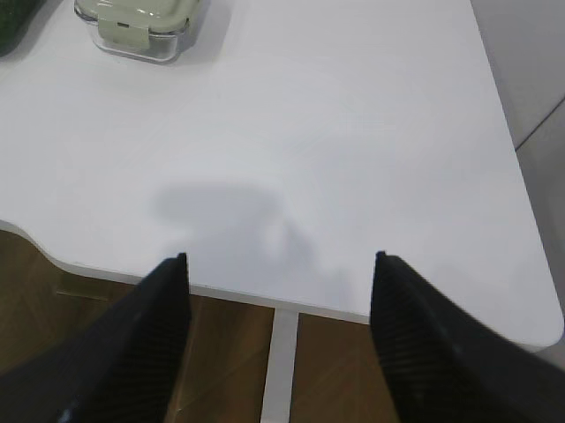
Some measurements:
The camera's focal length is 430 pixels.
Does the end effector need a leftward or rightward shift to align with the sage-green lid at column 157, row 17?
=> left
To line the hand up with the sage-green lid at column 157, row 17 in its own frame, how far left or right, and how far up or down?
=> left by 4.1 inches; up by 2.2 inches
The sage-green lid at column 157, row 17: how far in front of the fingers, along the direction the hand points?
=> around 12.9 inches
